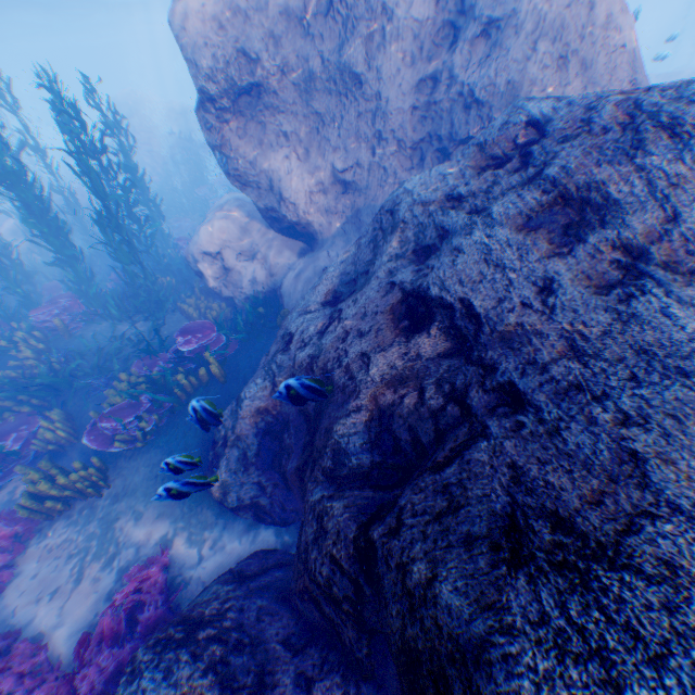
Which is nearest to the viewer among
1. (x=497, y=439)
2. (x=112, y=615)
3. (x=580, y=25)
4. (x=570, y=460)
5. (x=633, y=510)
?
(x=633, y=510)

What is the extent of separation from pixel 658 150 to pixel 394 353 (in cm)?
328

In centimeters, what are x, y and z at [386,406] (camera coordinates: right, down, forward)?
(45, 69, 403)

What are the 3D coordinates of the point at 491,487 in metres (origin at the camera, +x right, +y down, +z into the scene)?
(1.01, 0.98, 2.45)

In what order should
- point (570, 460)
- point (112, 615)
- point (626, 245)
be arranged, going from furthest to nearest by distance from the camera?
point (112, 615)
point (626, 245)
point (570, 460)

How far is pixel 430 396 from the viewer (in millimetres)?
3648

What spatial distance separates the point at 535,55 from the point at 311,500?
8173mm

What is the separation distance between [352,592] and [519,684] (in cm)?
179

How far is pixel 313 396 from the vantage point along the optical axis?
4691 millimetres

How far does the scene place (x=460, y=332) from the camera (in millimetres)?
3904

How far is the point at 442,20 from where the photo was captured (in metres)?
7.00

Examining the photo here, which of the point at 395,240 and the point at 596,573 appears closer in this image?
the point at 596,573

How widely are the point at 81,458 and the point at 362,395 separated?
6.95 metres

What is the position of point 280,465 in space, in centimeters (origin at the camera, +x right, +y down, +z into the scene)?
(-104, 183, 539)

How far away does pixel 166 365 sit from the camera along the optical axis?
8031 millimetres

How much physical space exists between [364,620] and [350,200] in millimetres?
8363

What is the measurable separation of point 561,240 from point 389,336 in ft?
6.90

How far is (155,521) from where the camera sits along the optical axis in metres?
5.69

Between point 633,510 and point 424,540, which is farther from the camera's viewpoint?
point 424,540

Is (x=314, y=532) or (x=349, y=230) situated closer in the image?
(x=314, y=532)

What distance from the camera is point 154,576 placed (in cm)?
479

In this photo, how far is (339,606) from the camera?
3186 millimetres

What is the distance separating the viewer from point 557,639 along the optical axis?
1.58 metres
